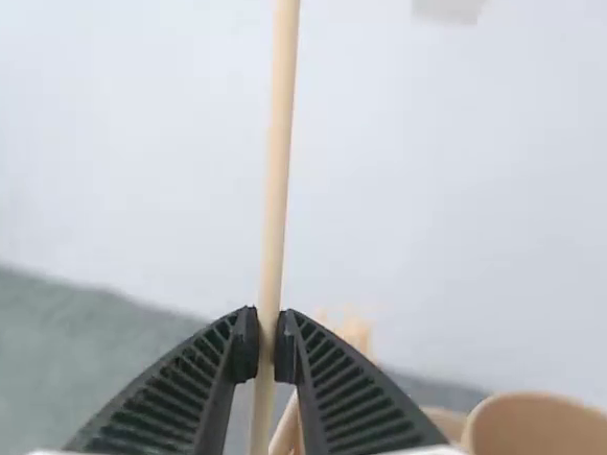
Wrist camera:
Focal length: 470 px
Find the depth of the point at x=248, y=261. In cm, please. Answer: Close to 54.6 centimeters.
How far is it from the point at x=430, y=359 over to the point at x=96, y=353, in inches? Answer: Just about 14.3 inches.
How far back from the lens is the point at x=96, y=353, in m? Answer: I'd estimate 0.492 meters.
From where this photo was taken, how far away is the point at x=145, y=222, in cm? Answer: Close to 56.1 centimeters.
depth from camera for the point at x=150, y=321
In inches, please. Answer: About 21.7 inches from the camera.
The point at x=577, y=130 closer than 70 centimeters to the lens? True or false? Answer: true
